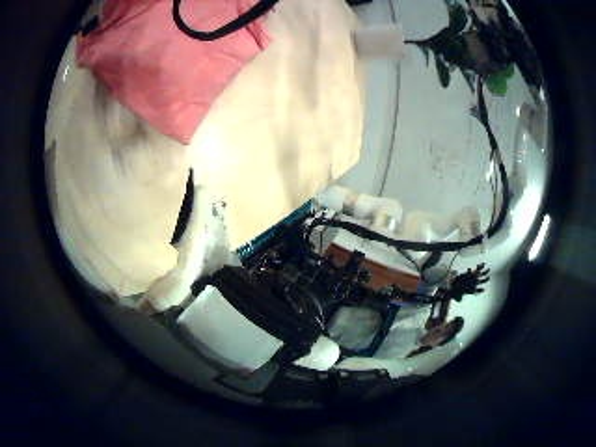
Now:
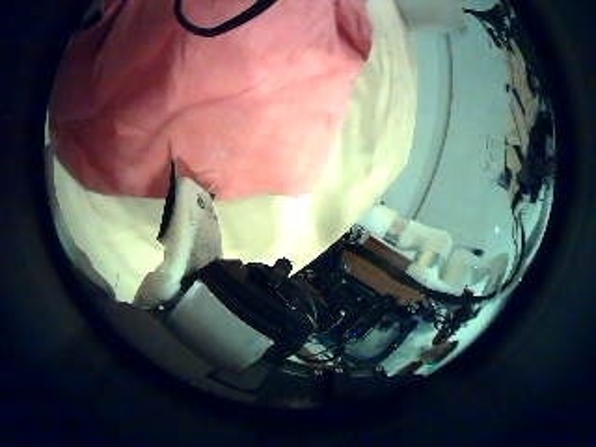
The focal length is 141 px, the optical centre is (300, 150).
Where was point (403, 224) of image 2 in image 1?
[355, 196]
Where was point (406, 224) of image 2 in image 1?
[358, 196]
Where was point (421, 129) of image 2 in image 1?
[372, 141]
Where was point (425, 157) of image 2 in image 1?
[376, 164]
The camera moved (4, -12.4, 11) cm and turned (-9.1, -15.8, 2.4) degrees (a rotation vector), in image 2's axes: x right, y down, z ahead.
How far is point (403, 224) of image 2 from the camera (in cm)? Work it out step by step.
In image 1: (355, 196)
Lens distortion: too large to triangulate
Depth by eye: about 30.2 cm
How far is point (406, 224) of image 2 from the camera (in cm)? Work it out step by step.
In image 1: (358, 196)
Lens distortion: too large to triangulate
Depth by eye: about 29.7 cm
